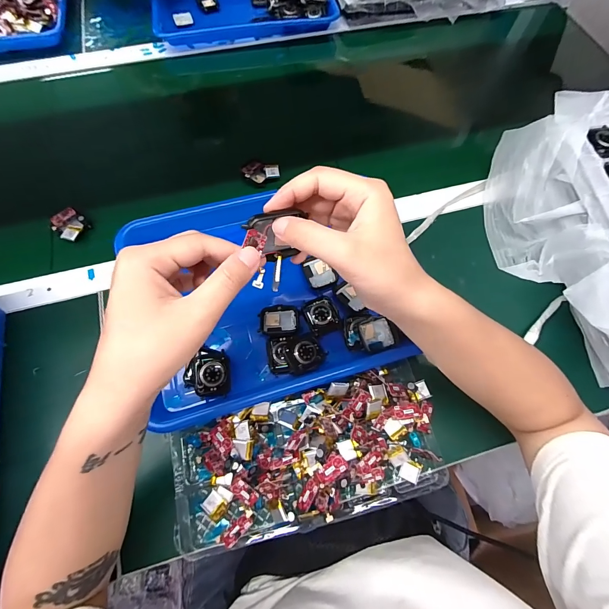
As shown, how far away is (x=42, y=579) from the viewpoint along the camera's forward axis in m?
0.225

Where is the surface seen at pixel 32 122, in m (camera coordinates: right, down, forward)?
(-1.035, -0.692, 1.280)

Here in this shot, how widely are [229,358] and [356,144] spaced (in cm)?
86.6

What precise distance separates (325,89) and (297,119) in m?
0.103

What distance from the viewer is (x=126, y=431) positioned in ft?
0.667

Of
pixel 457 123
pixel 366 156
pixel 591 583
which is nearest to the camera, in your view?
pixel 591 583

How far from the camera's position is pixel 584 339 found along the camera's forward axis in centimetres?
39.2

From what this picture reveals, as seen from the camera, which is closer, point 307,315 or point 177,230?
point 307,315

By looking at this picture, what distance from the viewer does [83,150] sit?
145.1 centimetres

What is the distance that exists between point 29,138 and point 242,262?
5.324 feet

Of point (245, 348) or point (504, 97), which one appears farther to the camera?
point (504, 97)

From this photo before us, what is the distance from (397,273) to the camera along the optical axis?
0.711 feet

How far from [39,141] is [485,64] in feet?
5.118

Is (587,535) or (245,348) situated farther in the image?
(245,348)

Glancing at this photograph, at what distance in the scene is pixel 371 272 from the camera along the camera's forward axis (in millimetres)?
212

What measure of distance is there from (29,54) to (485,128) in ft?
3.399

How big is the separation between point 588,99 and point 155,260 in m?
0.518

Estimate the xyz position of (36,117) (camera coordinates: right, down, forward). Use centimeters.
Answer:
(-102.0, -71.1, 128.4)

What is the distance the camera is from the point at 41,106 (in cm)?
127.4

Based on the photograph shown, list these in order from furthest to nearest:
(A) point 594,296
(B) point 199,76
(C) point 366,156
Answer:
(C) point 366,156
(B) point 199,76
(A) point 594,296

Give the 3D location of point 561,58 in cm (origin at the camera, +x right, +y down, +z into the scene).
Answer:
(76.5, -73.3, 100.2)

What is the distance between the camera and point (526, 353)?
0.278 m

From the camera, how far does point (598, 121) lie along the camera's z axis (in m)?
0.394
